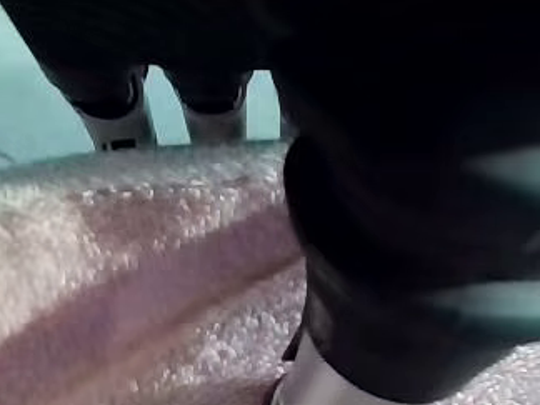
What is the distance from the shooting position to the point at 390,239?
0.197ft

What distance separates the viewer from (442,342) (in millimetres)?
64

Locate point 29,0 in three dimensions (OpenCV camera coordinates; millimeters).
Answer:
(-38, -31, 88)

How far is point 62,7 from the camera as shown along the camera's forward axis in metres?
0.090

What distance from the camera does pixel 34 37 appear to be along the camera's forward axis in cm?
10.0

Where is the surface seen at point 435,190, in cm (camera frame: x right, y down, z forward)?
(1.7, -0.1, 5.2)

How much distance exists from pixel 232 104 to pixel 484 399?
8.7cm

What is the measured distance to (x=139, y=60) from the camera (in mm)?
105

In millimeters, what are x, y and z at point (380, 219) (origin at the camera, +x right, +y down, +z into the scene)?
(13, 2, 59)

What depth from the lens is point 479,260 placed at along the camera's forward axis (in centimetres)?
5.7

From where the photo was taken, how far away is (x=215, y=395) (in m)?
0.103

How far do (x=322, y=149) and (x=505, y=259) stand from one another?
1.00 inches

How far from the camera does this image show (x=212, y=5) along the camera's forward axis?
85 mm

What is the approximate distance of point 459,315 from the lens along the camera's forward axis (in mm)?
60
